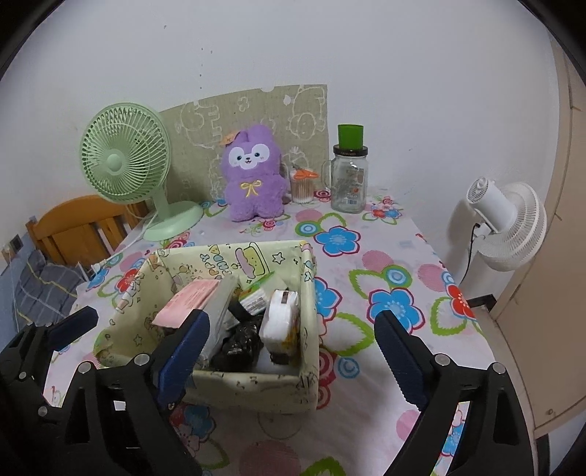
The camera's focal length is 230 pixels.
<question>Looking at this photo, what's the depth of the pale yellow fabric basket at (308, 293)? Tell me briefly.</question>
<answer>Maybe 18.1 cm.</answer>
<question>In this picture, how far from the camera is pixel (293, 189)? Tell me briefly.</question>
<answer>Close to 51.3 cm.</answer>
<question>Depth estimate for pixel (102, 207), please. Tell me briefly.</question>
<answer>About 54.9 cm from the camera.</answer>
